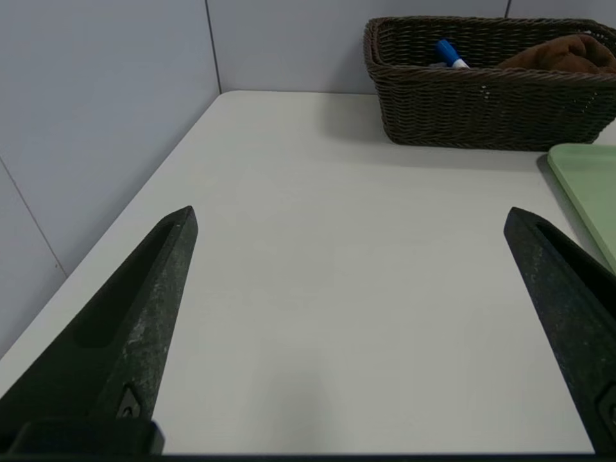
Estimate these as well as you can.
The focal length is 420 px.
Operator: i need the depth for point (333,181)
I need it in meters.
Robot: 0.423
Operator: depth of point (418,142)
I need it in meters.
Robot: 0.486
Operator: Work out how far point (172,69) is from the camera's viewpoint. I need it in meters.
Robot: 0.484
